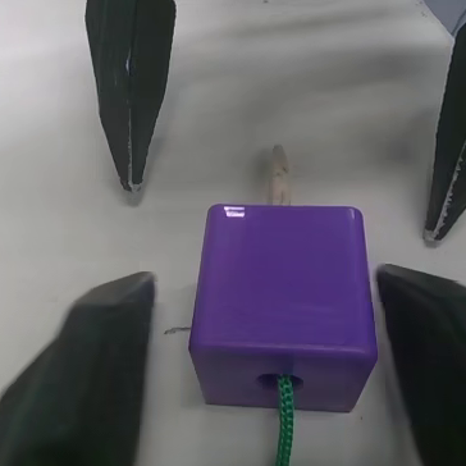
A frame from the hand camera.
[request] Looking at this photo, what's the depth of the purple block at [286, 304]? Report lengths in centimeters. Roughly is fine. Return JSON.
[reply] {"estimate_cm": 8}
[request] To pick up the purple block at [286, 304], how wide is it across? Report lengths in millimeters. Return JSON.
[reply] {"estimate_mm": 29}
